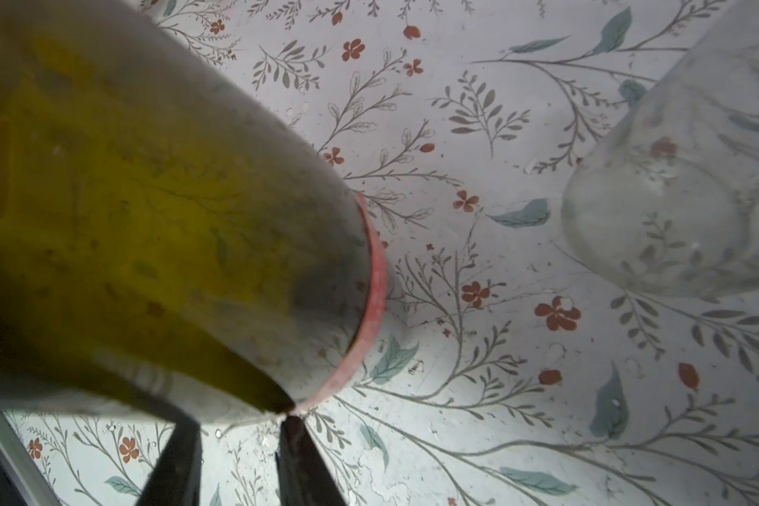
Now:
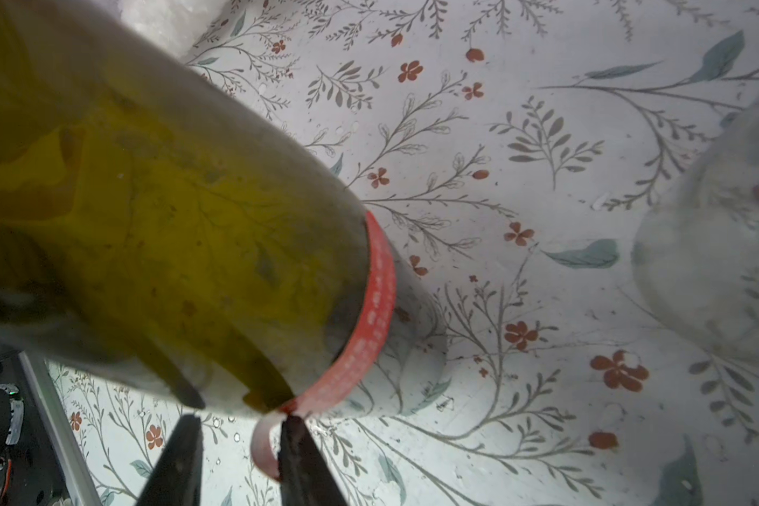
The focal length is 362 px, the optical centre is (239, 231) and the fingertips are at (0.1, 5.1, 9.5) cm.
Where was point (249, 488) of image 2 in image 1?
[236, 481]
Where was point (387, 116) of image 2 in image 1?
[335, 95]
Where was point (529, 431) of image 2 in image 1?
[490, 379]
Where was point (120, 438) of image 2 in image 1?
[90, 458]
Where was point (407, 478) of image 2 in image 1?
[388, 442]
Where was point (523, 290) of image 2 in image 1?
[474, 252]
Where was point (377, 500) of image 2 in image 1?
[363, 467]
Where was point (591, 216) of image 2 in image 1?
[524, 180]
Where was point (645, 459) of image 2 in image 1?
[583, 387]
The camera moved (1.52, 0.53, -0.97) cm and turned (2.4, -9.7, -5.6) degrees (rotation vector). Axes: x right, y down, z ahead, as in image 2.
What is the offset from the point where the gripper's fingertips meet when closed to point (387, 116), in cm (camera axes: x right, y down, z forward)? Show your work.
Same point in image 1: (335, 95)
Lens distortion: small
Without the rotation = (335, 95) rotated by (-2.4, 9.7, 5.6) degrees = (415, 117)
Disparity in x = 415 − 387 = 28 px
Pixels from centre = 415 − 239 = 176 px
Depth = (focal length × move right − pixels from centre × move ahead) / disparity = (362 × 1.52 − 176 × (-0.97)) / 28 = (550.24 − (-170.72)) / 28 = 720.96 / 28 = 25.7 cm
Right of the camera ≈ 10.5 cm
Down from the camera ≈ -7.6 cm
Offset = (right, down, depth) − fingertips = (10.5, -7.6, 25.7) − (0.1, 5.1, 9.5) = (10.4, -12.7, 16.2) cm
Would the fingertips close on that exact spot? no
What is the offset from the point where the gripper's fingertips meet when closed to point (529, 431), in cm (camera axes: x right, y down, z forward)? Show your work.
Same point in image 1: (490, 379)
Lens distortion: small
Without the rotation = (490, 379) rotated by (-2.4, 9.7, 5.6) degrees = (581, 452)
Disparity in x = 581 − 529 = 52 px
Pixels from centre = 581 − 239 = 342 px
Depth = (focal length × move right − pixels from centre × move ahead) / disparity = (362 × 1.52 − 342 × (-0.97)) / 52 = (550.24 − (-331.74)) / 52 = 881.98 / 52 = 17.0 cm
Right of the camera ≈ 13.6 cm
Down from the camera ≈ 8.8 cm
Offset = (right, down, depth) − fingertips = (13.6, 8.8, 17.0) − (0.1, 5.1, 9.5) = (13.5, 3.7, 7.5) cm
Would the fingertips close on that exact spot? no
